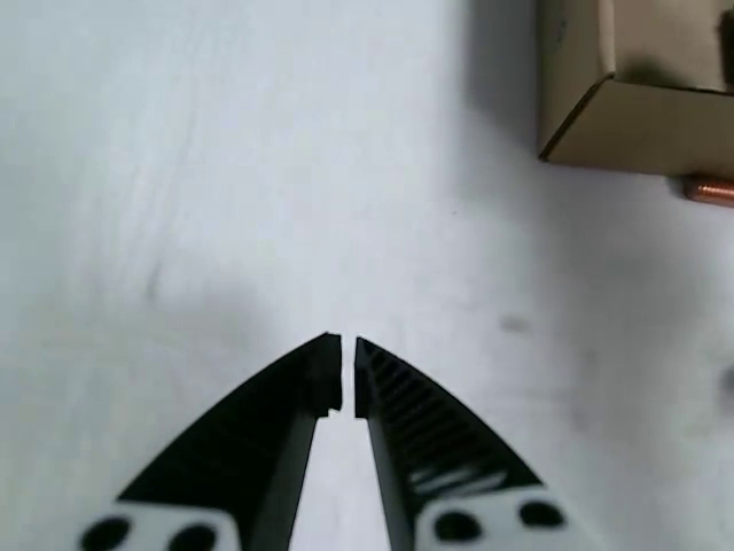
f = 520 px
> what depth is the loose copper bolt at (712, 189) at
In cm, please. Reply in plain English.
Close to 18.9 cm.
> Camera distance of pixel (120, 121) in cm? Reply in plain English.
19.6 cm.
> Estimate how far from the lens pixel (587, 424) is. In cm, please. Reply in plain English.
Roughly 17.0 cm.
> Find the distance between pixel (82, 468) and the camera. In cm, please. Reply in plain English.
The depth is 16.0 cm.
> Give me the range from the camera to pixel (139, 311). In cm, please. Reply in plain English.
That's 17.5 cm.
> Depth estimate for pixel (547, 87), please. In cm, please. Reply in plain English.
19.5 cm or so.
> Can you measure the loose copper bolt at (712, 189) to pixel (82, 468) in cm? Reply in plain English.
I get 23.4 cm.
